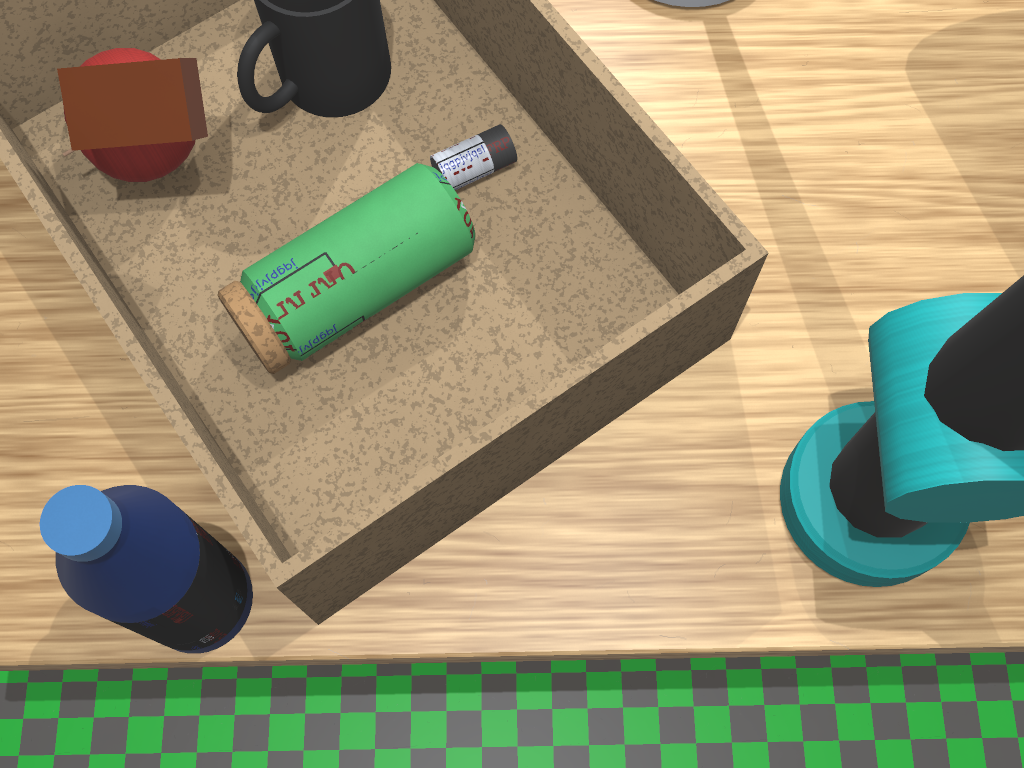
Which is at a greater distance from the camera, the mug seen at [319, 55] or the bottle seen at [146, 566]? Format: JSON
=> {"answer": "mug"}
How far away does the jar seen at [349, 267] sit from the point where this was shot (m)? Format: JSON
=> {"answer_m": 0.673}
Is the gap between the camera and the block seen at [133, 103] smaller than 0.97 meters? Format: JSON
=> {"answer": true}
